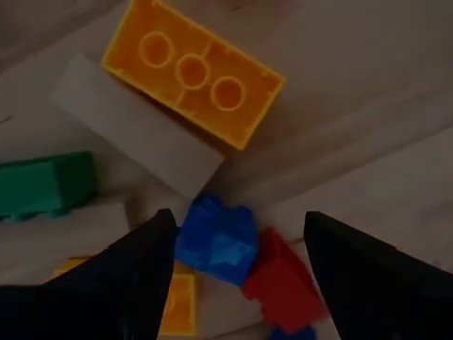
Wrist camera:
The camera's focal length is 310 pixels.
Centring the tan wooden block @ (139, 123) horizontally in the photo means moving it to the right.
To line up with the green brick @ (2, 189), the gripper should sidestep left.
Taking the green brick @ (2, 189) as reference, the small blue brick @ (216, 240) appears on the right side in the photo.
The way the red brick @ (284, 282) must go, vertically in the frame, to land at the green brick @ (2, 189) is up.
